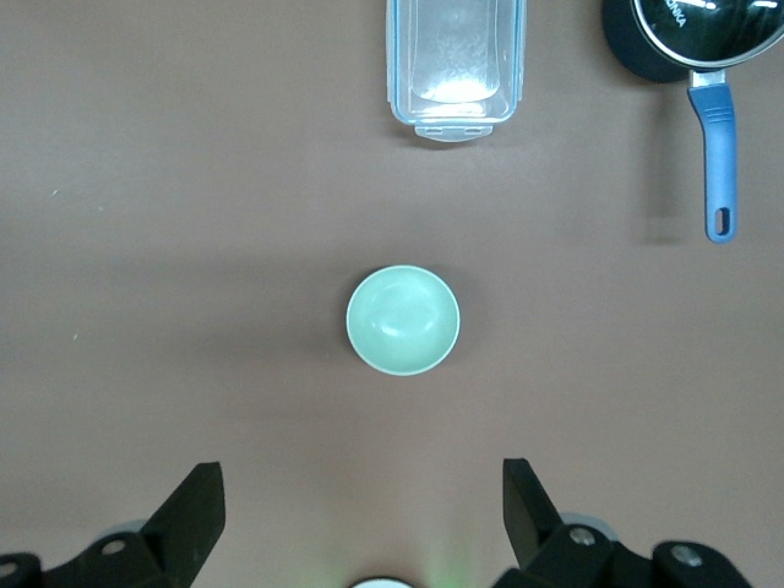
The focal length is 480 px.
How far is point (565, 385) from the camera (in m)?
0.615
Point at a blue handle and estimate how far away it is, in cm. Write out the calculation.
Position in the image: (712, 101)
Opposite edges: (709, 84), (728, 241)
Apparent size = √((728 - 709)² + (241 - 84)²) = 158 px
Physical size ≈ 16.4 cm
Distance from the camera = focal length × physical size / apparent size = 480 × 16.4 / 158 = 49.8 cm
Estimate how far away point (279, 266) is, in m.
0.596
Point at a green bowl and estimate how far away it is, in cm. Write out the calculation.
Position in the image: (404, 312)
Opposite edges: (347, 320), (459, 320)
Apparent size = 459 - 347 = 112 px
Physical size ≈ 13.5 cm
Distance from the camera = focal length × physical size / apparent size = 480 × 13.5 / 112 = 57.9 cm
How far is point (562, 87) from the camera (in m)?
0.542
